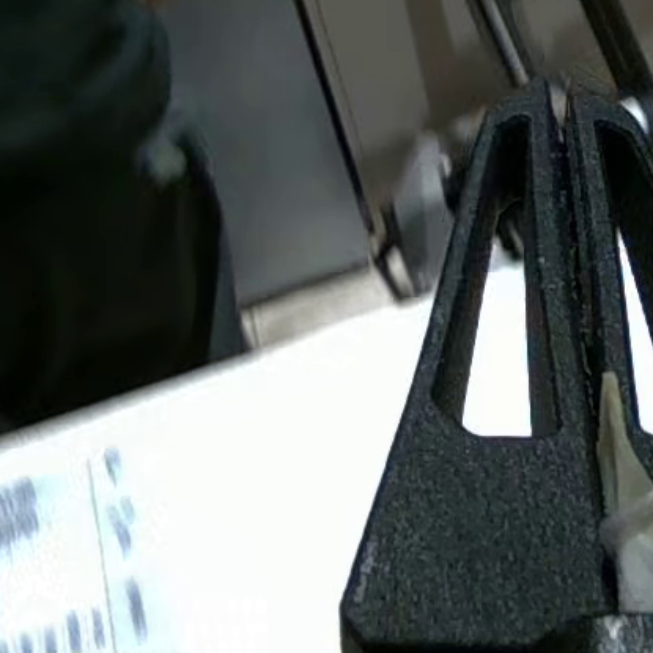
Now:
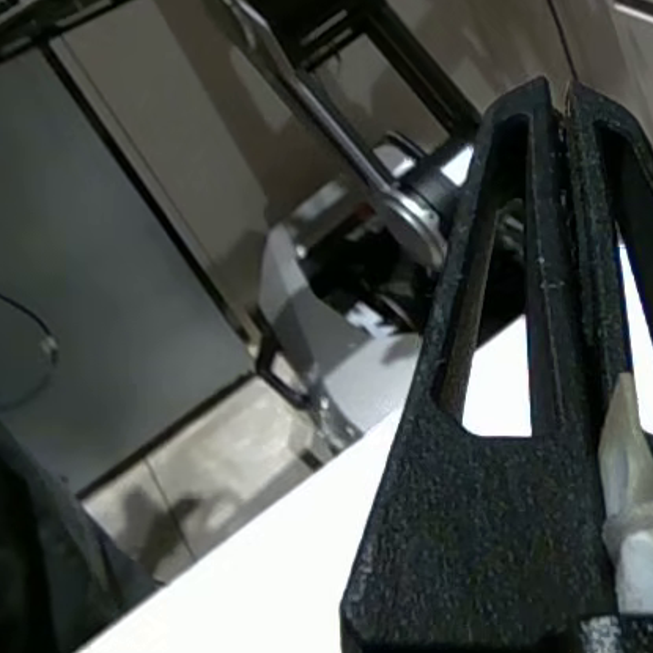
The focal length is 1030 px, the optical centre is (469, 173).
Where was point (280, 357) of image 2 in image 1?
[397, 253]
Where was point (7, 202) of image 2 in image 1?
[198, 39]
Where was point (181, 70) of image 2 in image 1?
out of view
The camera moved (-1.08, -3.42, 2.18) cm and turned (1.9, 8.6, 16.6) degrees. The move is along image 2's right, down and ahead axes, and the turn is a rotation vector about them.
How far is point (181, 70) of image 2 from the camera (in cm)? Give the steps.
In image 1: out of view, so can't triangulate
Depth ≈ 155.2 cm
